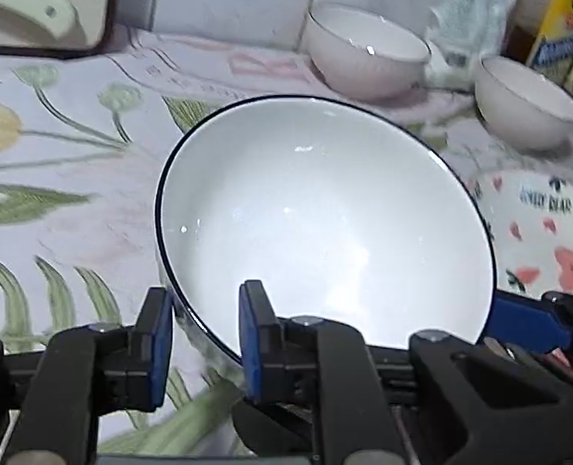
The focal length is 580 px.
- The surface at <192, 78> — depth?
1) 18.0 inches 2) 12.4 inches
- 1)
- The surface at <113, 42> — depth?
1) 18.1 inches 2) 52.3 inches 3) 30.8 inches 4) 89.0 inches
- 1)
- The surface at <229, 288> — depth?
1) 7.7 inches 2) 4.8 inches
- 1)
